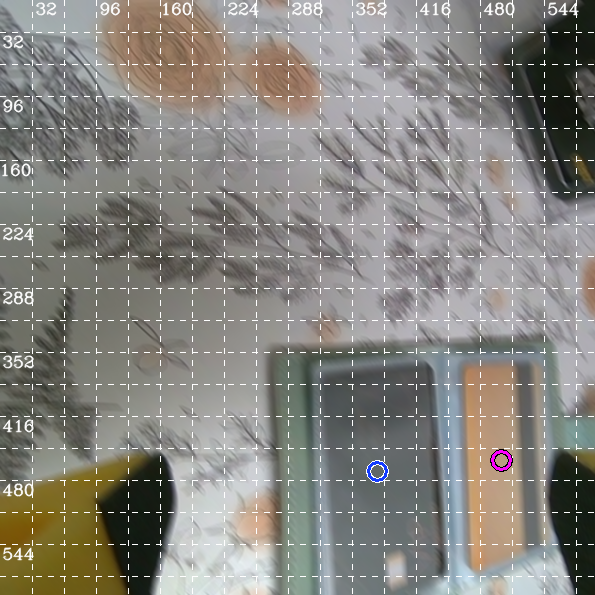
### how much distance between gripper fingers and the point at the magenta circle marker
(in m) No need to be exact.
0.14 metres

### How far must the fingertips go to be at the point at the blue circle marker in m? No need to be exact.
0.09 metres

